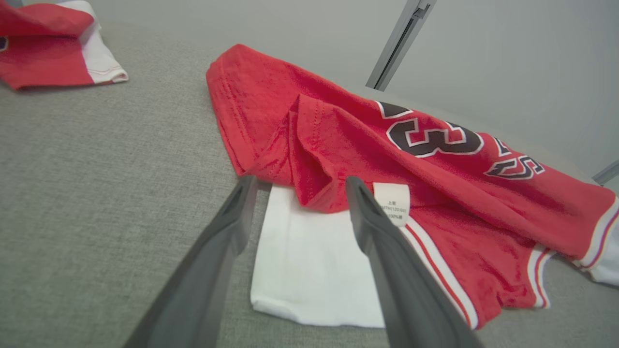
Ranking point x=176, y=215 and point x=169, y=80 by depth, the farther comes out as point x=169, y=80.
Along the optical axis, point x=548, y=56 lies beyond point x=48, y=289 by 21.3 inches.
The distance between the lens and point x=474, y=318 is 5.6 inches.
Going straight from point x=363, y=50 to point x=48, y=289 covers 28.0 inches.
